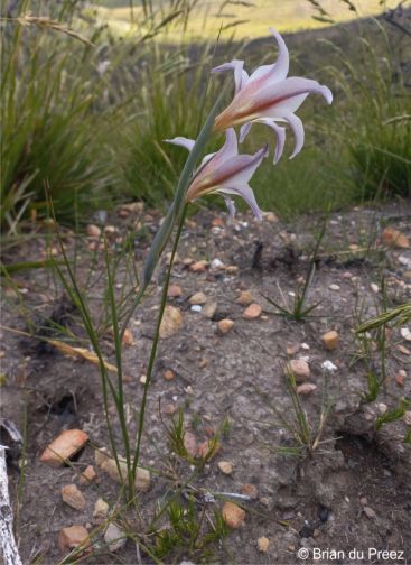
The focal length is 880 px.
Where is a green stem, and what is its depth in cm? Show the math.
Location: (155, 341)
Edges: (132, 475), (186, 204)
Size in pixels = √((186 − 132)² + (475 − 204)²) = 276 px
True size ≈ 16.3 cm
Depth = focal length × true size / size in pixels = 880 × 16.3 / 276 = 52.0 cm
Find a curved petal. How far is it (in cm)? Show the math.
Location: (296, 131)
Edges: (292, 113), (298, 153)
Size in pixels = √((298 − 292)² + (153 − 113)²) = 40 px
True size ≈ 2.1 cm
Depth = focal length × true size / size in pixels = 880 × 2.1 / 40 = 46.2 cm
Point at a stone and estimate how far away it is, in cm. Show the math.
Location: (123, 472)
Edges: (102, 463), (150, 483)
Size in pixels = √((150 − 102)² + (483 − 463)²) = 52 px
True size ≈ 3.6 cm
Depth = focal length × true size / size in pixels = 880 × 3.6 / 52 = 60.9 cm
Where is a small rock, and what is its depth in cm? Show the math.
Location: (64, 447)
Edges: (41, 462), (84, 432)
Size in pixels = √((84 − 41)² + (462 − 432)²) = 52 px
True size ≈ 3.8 cm
Depth = focal length × true size / size in pixels = 880 × 3.8 / 52 = 64.3 cm
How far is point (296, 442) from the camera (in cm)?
62.1
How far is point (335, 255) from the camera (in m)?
0.828
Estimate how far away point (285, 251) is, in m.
0.820
